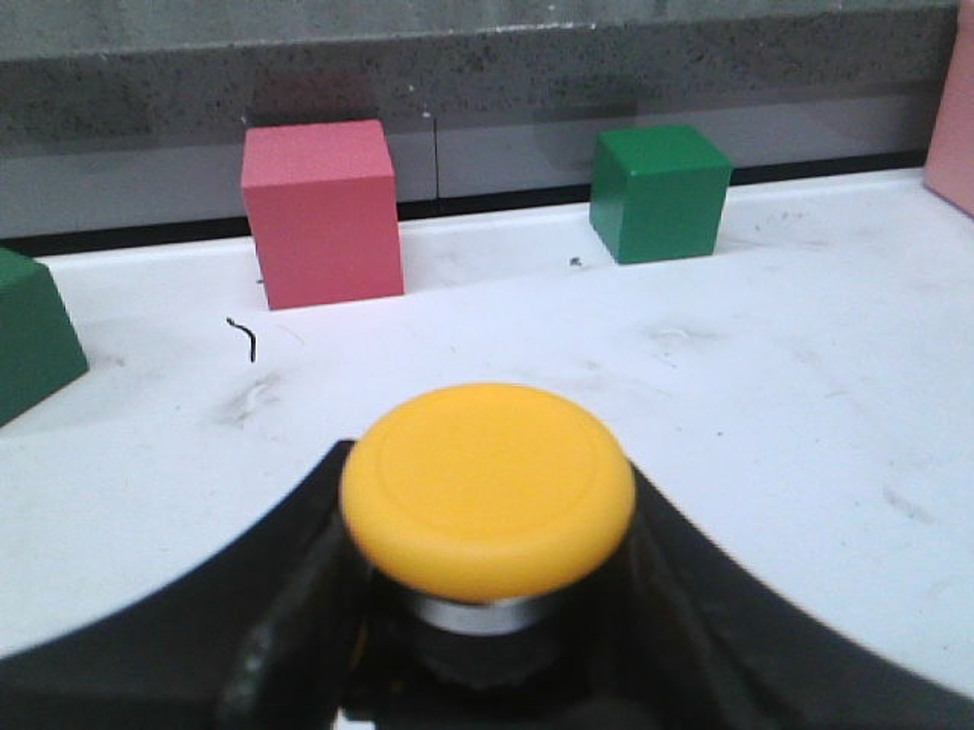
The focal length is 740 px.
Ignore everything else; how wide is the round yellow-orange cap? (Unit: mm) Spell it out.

thirty-seven millimetres

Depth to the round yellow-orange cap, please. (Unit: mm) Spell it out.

ninety-three millimetres

